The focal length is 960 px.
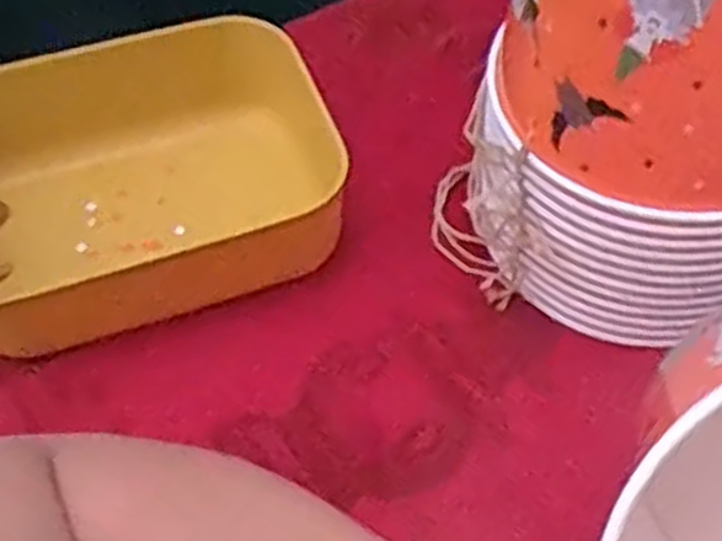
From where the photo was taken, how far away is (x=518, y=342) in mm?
445

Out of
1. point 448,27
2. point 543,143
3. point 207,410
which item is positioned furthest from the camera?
point 448,27

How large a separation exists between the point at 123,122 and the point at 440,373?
228 millimetres

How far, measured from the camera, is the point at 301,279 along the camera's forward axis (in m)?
0.478

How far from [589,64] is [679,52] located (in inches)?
1.39

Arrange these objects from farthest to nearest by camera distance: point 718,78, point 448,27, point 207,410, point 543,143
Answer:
point 448,27
point 207,410
point 543,143
point 718,78

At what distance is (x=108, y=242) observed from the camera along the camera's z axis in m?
0.509

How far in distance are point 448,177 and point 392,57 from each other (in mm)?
103

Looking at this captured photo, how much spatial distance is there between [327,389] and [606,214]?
148 millimetres

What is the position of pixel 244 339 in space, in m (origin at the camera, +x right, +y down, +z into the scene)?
(-0.053, 0.034, 0.459)

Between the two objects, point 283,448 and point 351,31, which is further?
point 351,31

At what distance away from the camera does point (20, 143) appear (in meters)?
0.532

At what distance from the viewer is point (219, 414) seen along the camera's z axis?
43.6 cm

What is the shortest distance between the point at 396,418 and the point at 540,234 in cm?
10.4

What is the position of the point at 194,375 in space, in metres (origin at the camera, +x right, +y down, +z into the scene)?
(-0.075, 0.050, 0.453)

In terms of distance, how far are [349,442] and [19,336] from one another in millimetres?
151

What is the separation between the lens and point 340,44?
59.4 cm

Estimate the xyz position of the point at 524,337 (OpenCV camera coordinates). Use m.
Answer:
(0.078, 0.032, 0.446)

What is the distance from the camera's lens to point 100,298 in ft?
1.419

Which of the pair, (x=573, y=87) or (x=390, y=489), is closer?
(x=573, y=87)

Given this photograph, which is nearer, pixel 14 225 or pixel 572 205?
pixel 572 205

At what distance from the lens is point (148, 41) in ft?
1.714

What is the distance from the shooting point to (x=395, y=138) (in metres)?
0.532
